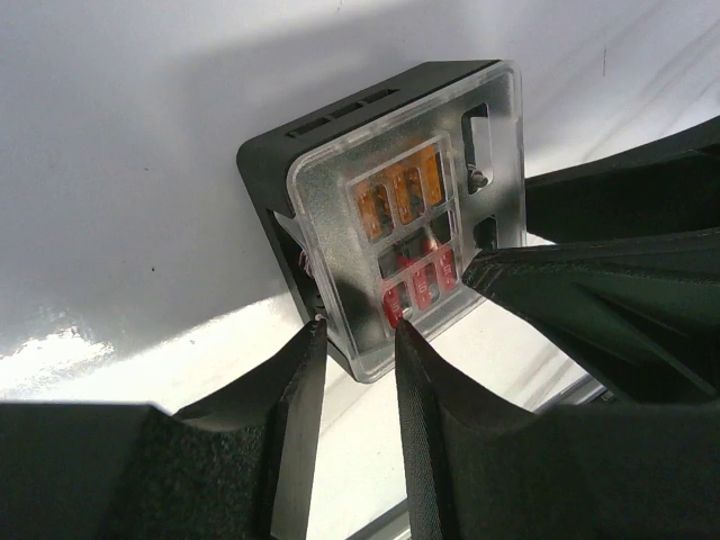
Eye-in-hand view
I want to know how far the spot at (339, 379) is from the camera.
19.7 cm.
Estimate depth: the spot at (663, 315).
13.1 cm.
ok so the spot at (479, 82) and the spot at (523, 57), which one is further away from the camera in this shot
The spot at (523, 57).
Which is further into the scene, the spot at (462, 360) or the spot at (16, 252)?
The spot at (462, 360).
